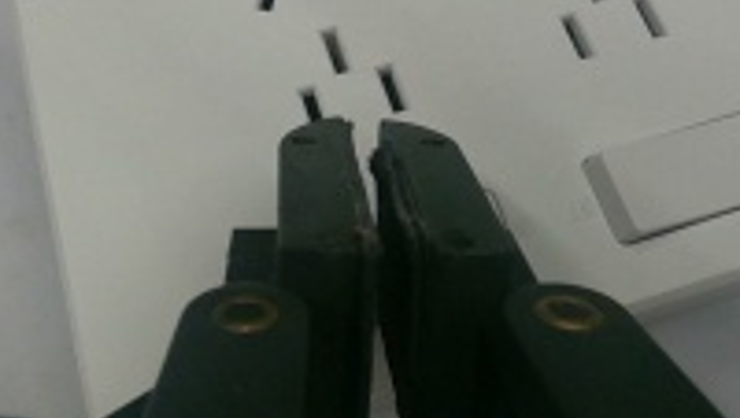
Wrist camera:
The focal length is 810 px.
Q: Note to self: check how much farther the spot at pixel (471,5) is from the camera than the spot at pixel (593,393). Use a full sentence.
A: The spot at pixel (471,5) is farther from the camera than the spot at pixel (593,393) by 2.7 inches.
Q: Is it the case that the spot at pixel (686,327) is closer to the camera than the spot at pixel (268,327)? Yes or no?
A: no
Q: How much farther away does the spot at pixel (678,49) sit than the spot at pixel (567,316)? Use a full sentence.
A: Seen from the camera, the spot at pixel (678,49) lies further off than the spot at pixel (567,316) by about 2.3 inches.
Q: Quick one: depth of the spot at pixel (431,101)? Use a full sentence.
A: By my estimate, the spot at pixel (431,101) is 5.0 inches from the camera.
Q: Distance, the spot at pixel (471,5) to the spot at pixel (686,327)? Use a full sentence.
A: The direct distance between the spot at pixel (471,5) and the spot at pixel (686,327) works out to 2.6 inches.
